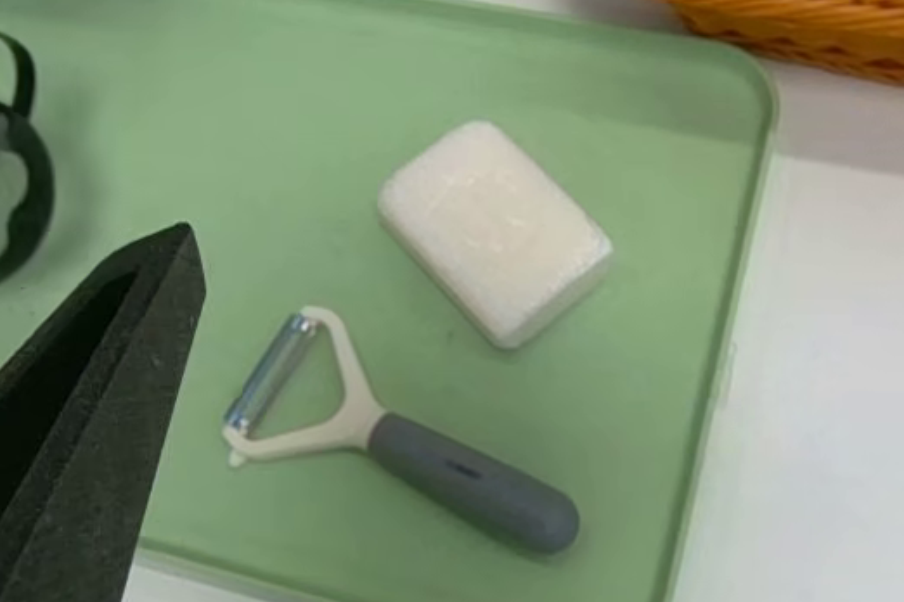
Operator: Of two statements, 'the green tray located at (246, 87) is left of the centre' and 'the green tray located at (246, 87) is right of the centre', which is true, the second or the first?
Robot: The first
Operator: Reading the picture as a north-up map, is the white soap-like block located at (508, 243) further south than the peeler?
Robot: No
